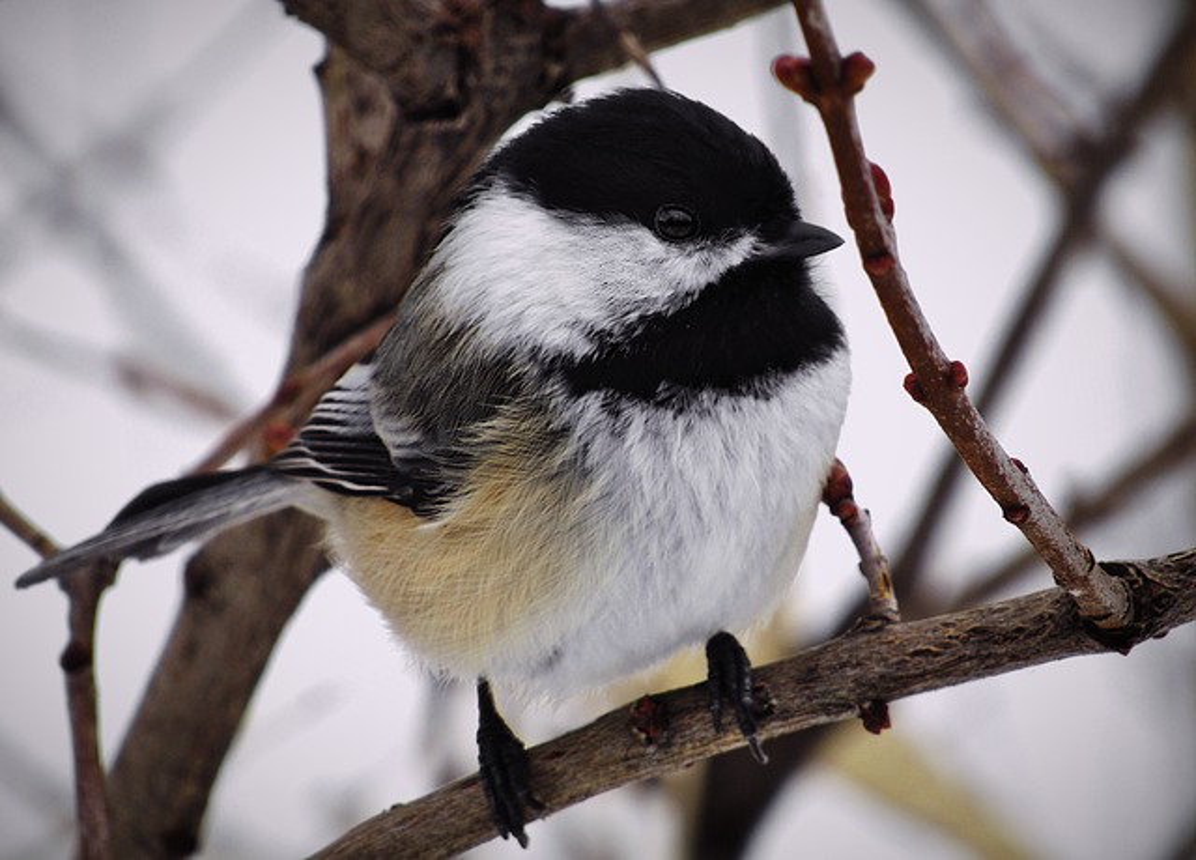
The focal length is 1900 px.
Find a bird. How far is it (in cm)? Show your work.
Pixel: (572, 425)
Edges: (387, 621), (791, 184)
Size in pixels = √((791 - 387)² + (621 - 184)²) = 595 px
True size ≈ 7.0 cm
Depth = focal length × true size / size in pixels = 1900 × 7.0 / 595 = 22.4 cm
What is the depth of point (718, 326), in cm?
21.9
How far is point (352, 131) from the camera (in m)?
0.262
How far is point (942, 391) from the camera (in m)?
0.168
